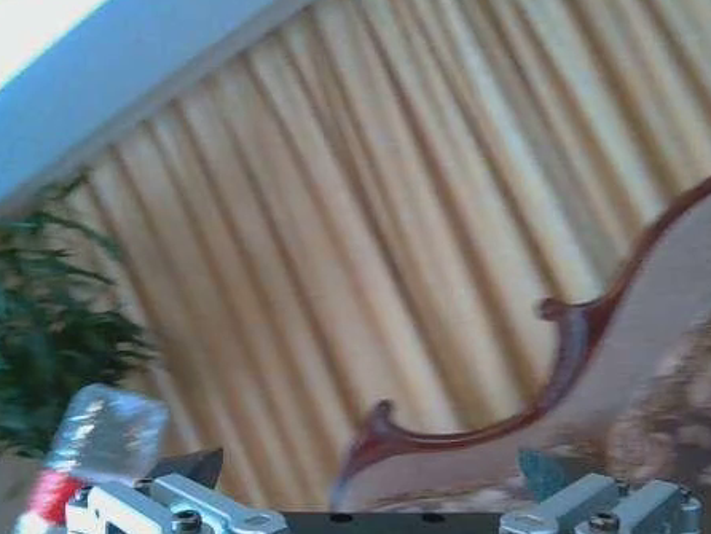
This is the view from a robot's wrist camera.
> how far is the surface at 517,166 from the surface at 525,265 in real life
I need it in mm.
Around 345 mm.
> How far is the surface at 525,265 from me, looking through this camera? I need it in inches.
Around 87.5 in.
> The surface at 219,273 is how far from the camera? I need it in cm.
Around 260.6 cm.
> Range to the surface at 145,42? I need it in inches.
Around 83.0 in.
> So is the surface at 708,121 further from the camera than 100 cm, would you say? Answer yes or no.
Yes.
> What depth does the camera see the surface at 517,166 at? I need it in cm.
Around 220.9 cm.
